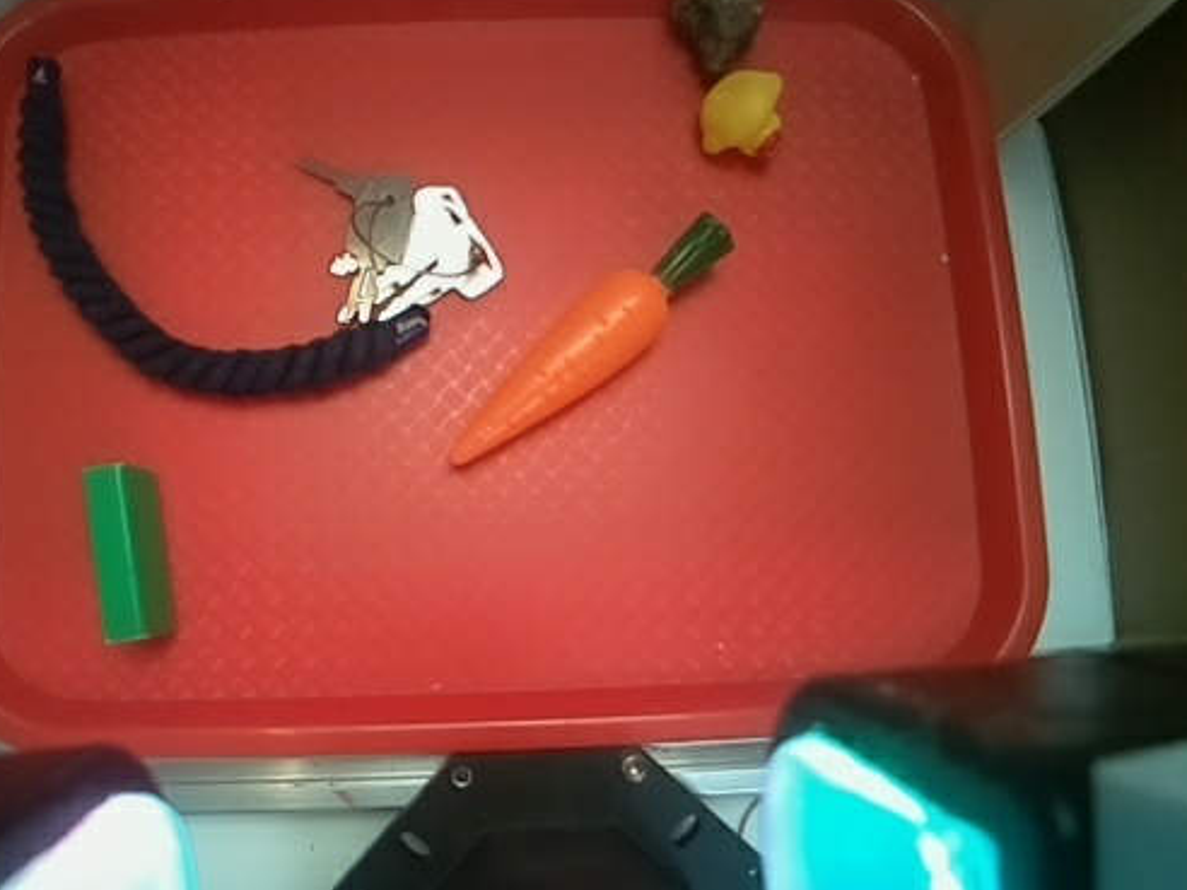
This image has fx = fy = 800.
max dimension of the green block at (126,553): 0.06 meters
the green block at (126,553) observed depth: 0.27 meters
